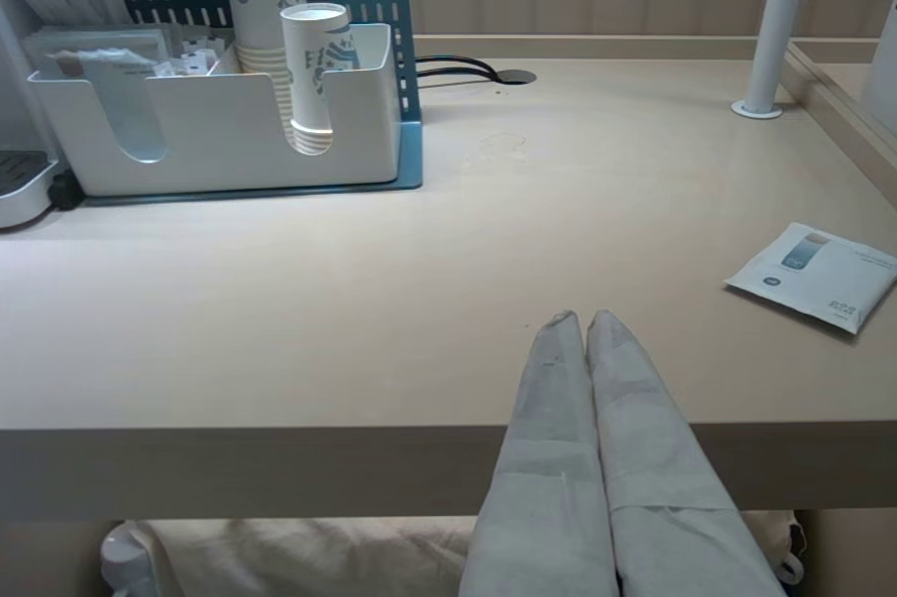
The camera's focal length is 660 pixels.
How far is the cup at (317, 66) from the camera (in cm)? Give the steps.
Physical span ~ 5.6 cm
Endpoints: (289, 70), (358, 61)
Span in the image = sqrt((358 - 289)**2 + (70 - 61)**2) = 70 px
Distance = focal length * physical span / span in the image = 660 * 5.6 / 70 = 52.8 cm
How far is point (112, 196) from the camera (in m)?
0.580
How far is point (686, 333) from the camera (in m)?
0.445
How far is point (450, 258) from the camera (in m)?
0.512
